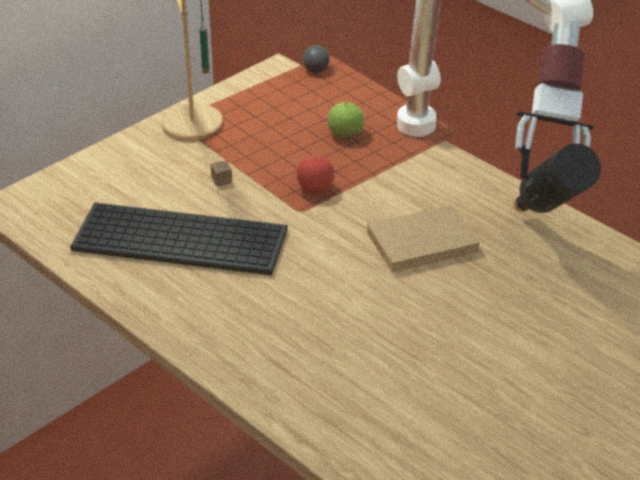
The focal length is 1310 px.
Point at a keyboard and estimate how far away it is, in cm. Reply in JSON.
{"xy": [181, 238], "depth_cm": 228.4}
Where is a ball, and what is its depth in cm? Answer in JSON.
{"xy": [315, 59], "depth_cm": 270.8}
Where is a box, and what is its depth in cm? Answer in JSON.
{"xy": [422, 238], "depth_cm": 227.4}
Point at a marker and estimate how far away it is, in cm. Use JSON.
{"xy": [204, 48], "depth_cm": 231.9}
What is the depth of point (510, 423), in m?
1.960
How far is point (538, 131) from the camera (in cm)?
418.7
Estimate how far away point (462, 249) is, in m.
2.261
